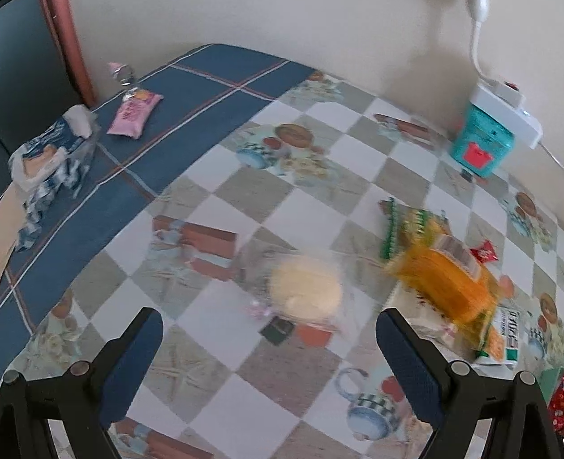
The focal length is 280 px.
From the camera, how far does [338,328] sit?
8.82 inches

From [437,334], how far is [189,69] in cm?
57.0

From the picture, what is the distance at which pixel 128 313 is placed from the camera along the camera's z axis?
216 millimetres

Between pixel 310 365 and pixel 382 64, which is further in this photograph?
pixel 382 64

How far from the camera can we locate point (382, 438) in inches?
6.77

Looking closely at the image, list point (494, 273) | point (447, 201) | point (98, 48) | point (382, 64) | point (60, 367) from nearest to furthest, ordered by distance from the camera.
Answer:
point (60, 367) < point (494, 273) < point (447, 201) < point (382, 64) < point (98, 48)

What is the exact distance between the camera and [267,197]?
29.1cm

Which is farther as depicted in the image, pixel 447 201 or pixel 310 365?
pixel 447 201

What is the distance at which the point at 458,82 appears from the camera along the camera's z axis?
31.9 cm

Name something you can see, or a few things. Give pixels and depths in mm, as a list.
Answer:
- orange snack bag [444, 281]: 194 mm
- crumpled blue-and-white wrapper [49, 159]: 271 mm
- pink packet [132, 115]: 322 mm

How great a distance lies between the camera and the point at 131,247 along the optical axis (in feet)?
0.822

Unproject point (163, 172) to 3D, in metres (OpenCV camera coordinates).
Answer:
(-0.142, -0.070, 0.304)

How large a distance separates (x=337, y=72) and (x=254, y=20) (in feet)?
0.672

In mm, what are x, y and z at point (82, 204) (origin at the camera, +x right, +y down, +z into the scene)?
(-245, -32, 274)

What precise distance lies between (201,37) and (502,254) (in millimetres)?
740

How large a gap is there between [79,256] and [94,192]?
8.9 centimetres

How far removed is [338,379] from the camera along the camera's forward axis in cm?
20.1

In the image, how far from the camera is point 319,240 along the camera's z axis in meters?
0.268
